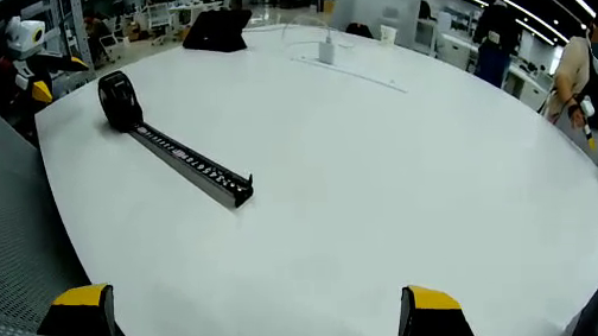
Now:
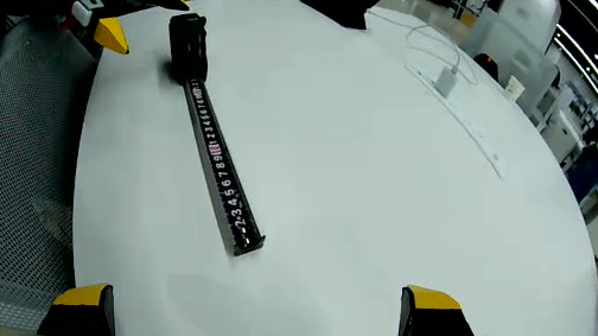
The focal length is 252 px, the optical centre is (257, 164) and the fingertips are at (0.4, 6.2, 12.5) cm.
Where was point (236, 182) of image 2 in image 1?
[208, 162]
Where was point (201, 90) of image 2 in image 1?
[144, 127]
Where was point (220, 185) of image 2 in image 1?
[198, 170]
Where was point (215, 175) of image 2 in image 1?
[190, 166]
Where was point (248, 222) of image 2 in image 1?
[234, 179]
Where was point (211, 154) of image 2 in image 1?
[179, 157]
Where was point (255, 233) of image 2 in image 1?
[243, 183]
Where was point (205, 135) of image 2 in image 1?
[166, 149]
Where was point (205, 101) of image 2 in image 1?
[152, 131]
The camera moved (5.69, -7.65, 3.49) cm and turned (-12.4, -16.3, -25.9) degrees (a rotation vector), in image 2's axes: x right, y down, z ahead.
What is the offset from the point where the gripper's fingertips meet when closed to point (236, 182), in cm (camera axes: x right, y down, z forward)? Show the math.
In image 1: (208, 162)
Lens distortion: small
Corrected for the turn = (208, 162) rotated by (12.4, 16.3, 25.9) degrees = (296, 103)
Shift in y = 103 − 182 = -79 px
Pixels from centre = 103 − 164 = -61 px
Depth = (focal length × move down − pixels from centre × move ahead) / shift = (252 × (-7.65) − (-61) × 3.49) / (-79) = (-1927.8 − (-212.89)) / (-79) = -1714.91 / (-79) = 21.7 cm
Right of the camera = (x − centre x) × depth / focal length = (236 − 257) × 21.7 / 252 = -1.8 cm
Down from the camera = (y − centre y) × depth / focal length = (182 − 164) × 21.7 / 252 = 1.5 cm
Offset = (right, down, depth) − fingertips = (-1.8, 1.5, 21.7) − (0.4, 6.2, 12.5) = (-2.2, -4.7, 9.2) cm
Between the fingers? no
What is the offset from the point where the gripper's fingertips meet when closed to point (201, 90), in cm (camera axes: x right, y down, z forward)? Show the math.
In image 1: (144, 127)
Lens distortion: too large to triangulate
Depth ≈ 29.5 cm
Right of the camera ≈ -6.9 cm
Down from the camera ≈ -9.1 cm
Offset = (right, down, depth) − fingertips = (-6.9, -9.1, 29.5) − (0.4, 6.2, 12.5) = (-7.3, -15.3, 17.0) cm
Between the fingers? no
